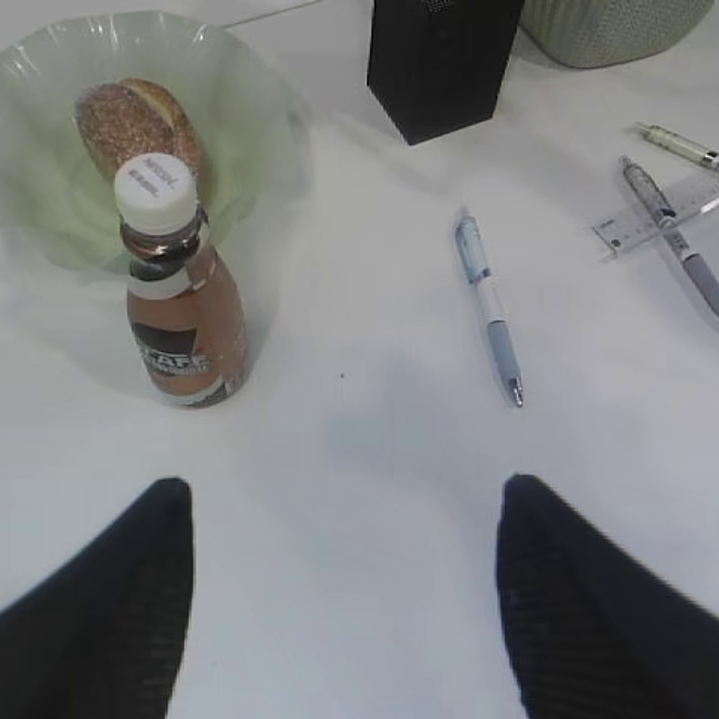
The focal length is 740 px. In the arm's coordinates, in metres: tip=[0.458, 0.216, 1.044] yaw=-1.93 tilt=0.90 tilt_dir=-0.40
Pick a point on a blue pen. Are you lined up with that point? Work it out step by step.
Blue pen: pixel (489, 303)
Where the gripper would land if lowered straight down: (307, 687)
Gap right in the picture ≈ 0.106 m
Gap up in the picture ≈ 0.217 m
Picture right, in the arm's axes = (cos(yaw), sin(yaw)) = (cos(-1.93), sin(-1.93)) = (-0.352, -0.936)
Picture up, in the arm's axes = (-sin(yaw), cos(yaw)) = (0.936, -0.352)
Move = gap right · picture right + gap up · picture up = 0.106 · (-0.352, -0.936) + 0.217 · (0.936, -0.352) = (0.166, -0.176) m
Goal = tip + move = (0.458, 0.216) + (0.166, -0.176) = (0.624, 0.040) m
Distance to move = √(0.166² + (-0.176)²) = 0.242 m
Lined up (within 0.02 m)? 0.242 ≥ 0.02, so no
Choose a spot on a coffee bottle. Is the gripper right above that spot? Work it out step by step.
Coffee bottle: pixel (181, 297)
Where the gripper would land if lowered straight down: (307, 687)
Gap right in the picture ≈ -0.065 m
Gap up in the picture ≈ 0.152 m
Picture right, in the arm's axes = (cos(yaw), sin(yaw)) = (cos(-1.93), sin(-1.93)) = (-0.352, -0.936)
Picture up, in the arm's axes = (-sin(yaw), cos(yaw)) = (0.936, -0.352)
Move = gap right · picture right + gap up · picture up = -0.065 · (-0.352, -0.936) + 0.152 · (0.936, -0.352) = (0.165, 0.007) m
Goal = tip + move = (0.458, 0.216) + (0.165, 0.007) = (0.623, 0.223) m
Distance to move = √(0.165² + 0.007²) = 0.165 m
Lined up (within 0.02 m)? 0.165 ≥ 0.02, so no
